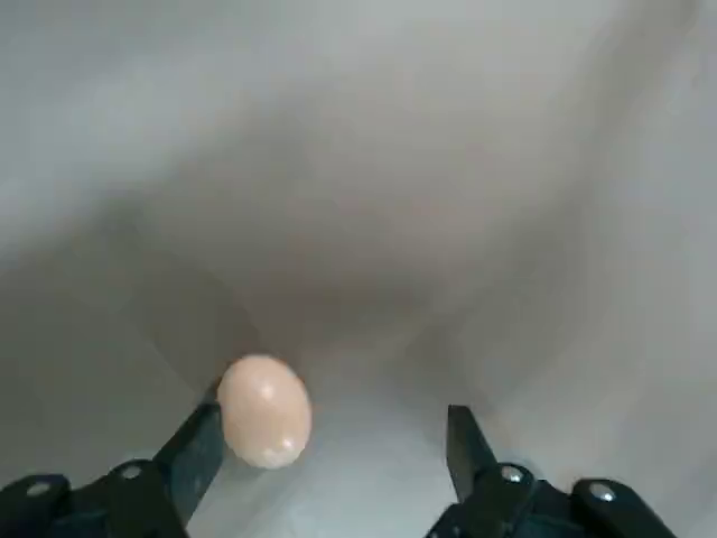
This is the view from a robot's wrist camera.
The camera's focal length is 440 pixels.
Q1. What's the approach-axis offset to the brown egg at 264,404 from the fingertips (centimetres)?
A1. 1.7 centimetres.

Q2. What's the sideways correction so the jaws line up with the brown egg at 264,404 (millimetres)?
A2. 30 millimetres to the left.

